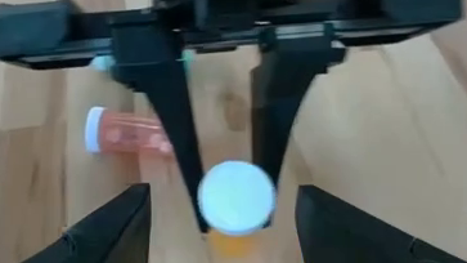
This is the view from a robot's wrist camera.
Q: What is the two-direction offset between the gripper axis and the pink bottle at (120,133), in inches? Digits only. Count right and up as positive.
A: -2.2, -1.4
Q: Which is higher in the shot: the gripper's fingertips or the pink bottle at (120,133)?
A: the pink bottle at (120,133)
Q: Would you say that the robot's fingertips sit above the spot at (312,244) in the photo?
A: yes
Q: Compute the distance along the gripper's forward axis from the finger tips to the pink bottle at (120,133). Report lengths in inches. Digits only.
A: 5.9
